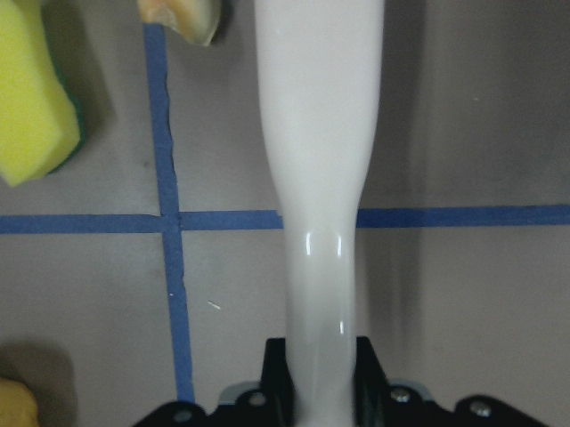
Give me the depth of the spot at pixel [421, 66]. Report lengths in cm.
Approx. 18.9 cm.
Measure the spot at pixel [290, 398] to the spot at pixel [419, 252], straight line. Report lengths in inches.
Approx. 4.3 in.
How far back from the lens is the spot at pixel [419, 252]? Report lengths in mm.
Approx. 207 mm.
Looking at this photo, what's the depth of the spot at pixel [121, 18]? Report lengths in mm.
Approx. 190 mm.
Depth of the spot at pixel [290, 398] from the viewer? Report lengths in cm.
Approx. 13.0 cm.
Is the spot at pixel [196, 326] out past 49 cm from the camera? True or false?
False.
